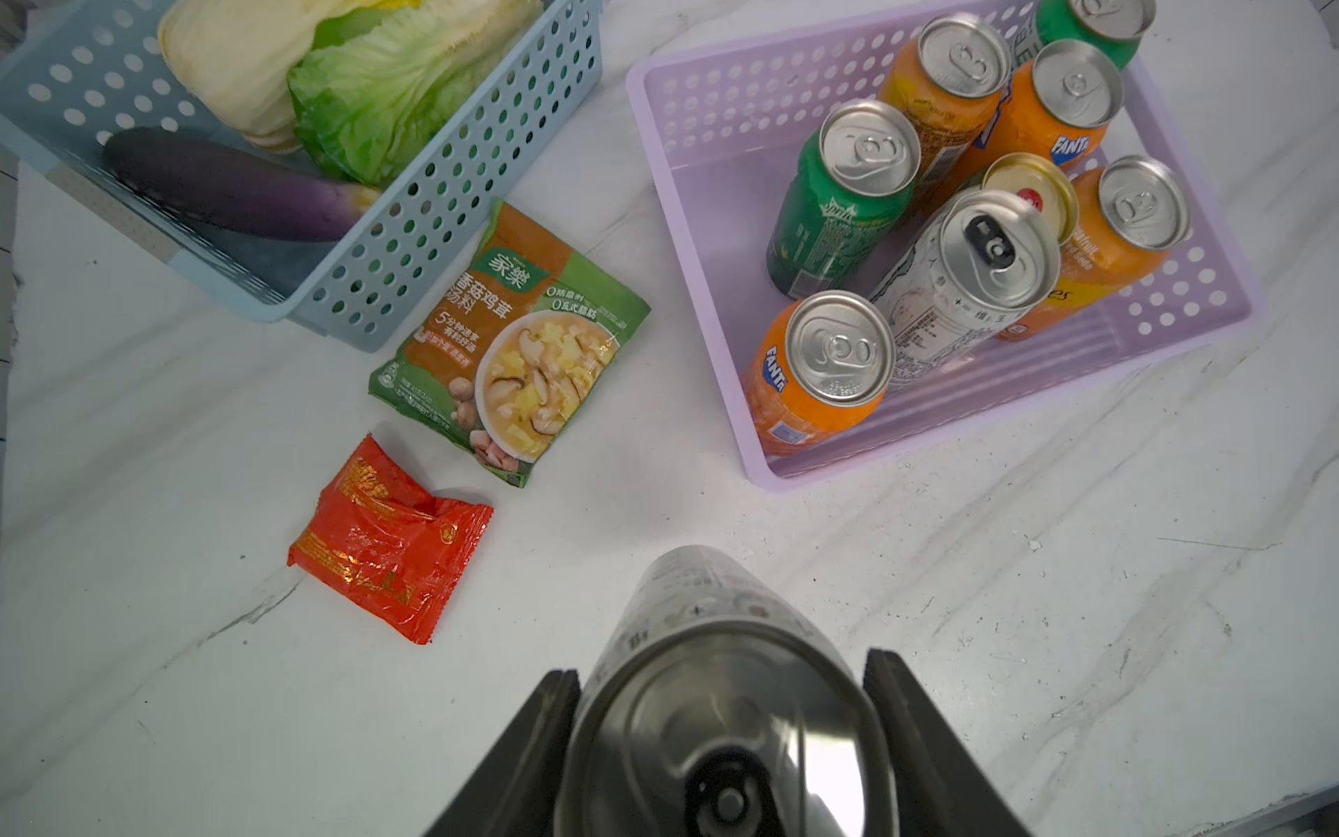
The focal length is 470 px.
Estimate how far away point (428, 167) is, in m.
0.27
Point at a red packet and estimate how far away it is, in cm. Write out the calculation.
Location: (388, 542)
Edge pixels: (320, 495), (458, 578)
Apparent size = sqrt((458 - 320)^2 + (578 - 495)^2) = 161 px
Real size ≈ 9.1 cm
Depth = focal length * real size / apparent size = 470 * 9.1 / 161 = 26.6 cm
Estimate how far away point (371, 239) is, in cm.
25.9
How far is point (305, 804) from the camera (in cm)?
26.7
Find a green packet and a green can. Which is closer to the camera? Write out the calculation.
Green packet: at (495, 373), depth ≈ 30.8 cm
Green can: at (848, 196), depth ≈ 24.3 cm
Compare the depths: 24.3 < 30.8
Answer: green can
